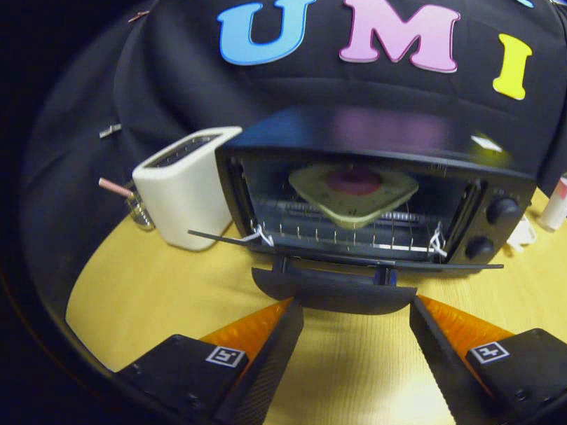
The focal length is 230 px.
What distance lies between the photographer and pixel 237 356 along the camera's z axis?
0.244 ft

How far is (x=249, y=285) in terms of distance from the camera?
28.4cm

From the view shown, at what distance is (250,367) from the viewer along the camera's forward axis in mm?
72

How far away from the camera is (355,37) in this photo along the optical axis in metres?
0.468

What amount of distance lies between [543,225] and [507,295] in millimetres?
272

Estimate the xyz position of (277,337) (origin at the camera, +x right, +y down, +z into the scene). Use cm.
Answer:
(-0.8, 7.1, 10.0)

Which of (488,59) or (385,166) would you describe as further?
(488,59)

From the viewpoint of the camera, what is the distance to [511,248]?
231 mm

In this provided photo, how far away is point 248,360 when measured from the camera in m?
0.077

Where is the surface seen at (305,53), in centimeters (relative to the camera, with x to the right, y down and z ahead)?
(1.8, -55.1, 54.1)

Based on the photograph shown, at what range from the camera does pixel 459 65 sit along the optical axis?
40.9cm

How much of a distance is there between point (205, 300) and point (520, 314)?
0.410m

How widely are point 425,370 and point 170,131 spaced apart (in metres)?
0.969

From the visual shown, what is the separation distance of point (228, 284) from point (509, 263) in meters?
0.416

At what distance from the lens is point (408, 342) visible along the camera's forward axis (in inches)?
7.01

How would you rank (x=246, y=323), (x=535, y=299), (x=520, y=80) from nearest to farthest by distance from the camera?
(x=246, y=323) → (x=535, y=299) → (x=520, y=80)

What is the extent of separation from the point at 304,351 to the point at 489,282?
26.1 centimetres

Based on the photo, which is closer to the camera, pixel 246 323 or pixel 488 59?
pixel 246 323

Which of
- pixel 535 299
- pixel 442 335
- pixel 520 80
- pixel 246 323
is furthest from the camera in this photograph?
pixel 520 80

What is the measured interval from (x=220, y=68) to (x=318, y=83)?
34.8 centimetres

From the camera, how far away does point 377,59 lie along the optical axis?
497mm

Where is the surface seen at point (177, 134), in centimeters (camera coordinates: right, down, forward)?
(-42.0, -31.9, 75.2)
